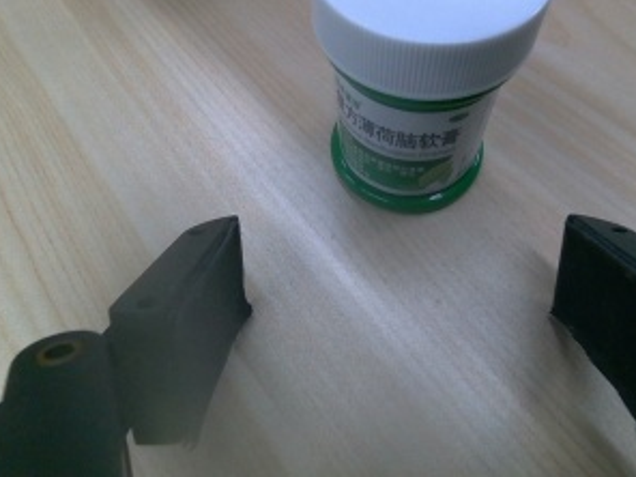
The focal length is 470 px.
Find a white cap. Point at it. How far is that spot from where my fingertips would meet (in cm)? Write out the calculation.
Where the fingertips would meet: at (395, 246), depth ≈ 11.2 cm
White cap: at (426, 24), depth ≈ 6.9 cm
Forward = object depth - fingertip depth = 6.9 - 11.2 = -4.3 cm
Right of the fingertips ≈ 0.1 cm
Down from the fingertips ≈ -3.5 cm
Straight-line distance = √(forward² + right² + down²) = √((-4.3)² + 0.1² + (-3.5)²) = 5.5 cm
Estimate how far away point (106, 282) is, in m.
0.11
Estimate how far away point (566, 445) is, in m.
0.09
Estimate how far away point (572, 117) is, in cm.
13.1
